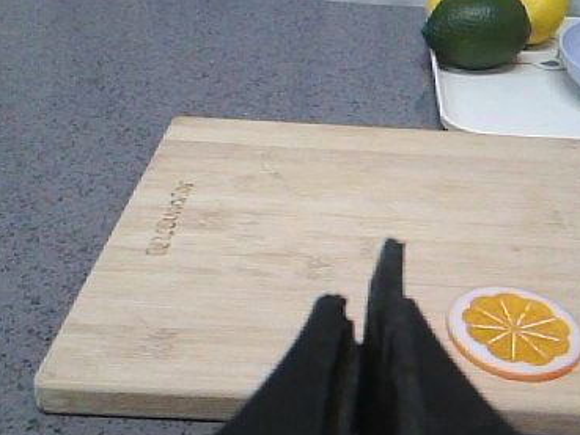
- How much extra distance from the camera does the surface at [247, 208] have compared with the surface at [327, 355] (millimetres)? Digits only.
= 320
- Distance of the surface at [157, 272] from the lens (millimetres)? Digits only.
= 372
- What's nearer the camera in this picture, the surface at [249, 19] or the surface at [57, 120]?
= surface at [57, 120]
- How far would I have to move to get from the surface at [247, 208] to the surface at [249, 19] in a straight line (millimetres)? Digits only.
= 362
